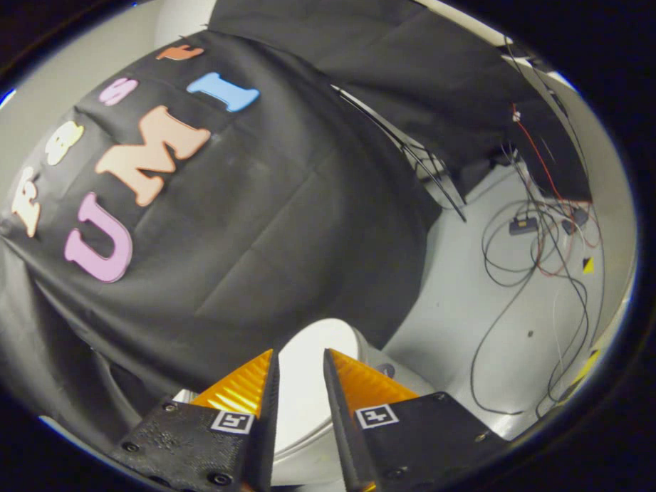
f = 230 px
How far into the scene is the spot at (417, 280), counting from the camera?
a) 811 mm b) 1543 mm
a
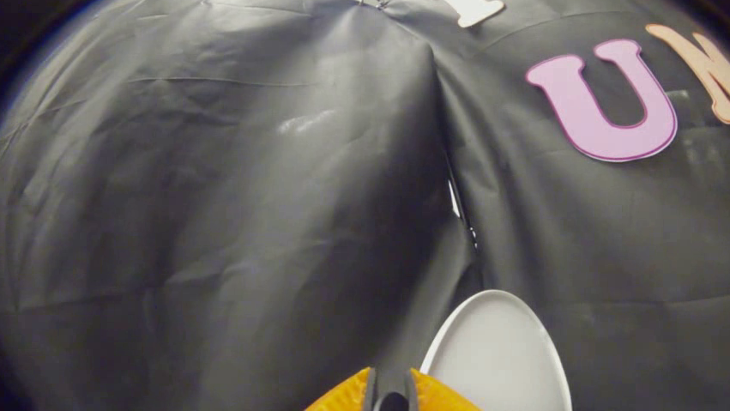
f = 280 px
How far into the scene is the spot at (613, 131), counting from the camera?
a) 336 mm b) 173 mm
a
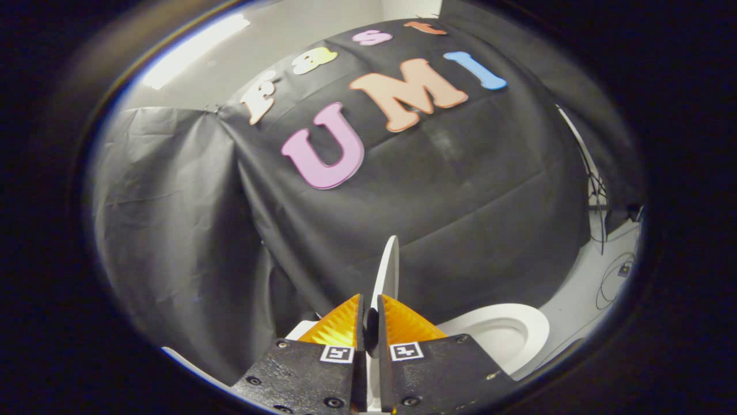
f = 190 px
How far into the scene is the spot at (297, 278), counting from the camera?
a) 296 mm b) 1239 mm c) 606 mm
c
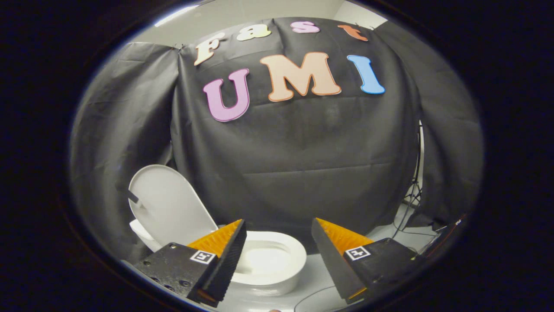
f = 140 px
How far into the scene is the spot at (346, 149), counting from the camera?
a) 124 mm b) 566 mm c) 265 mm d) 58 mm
b
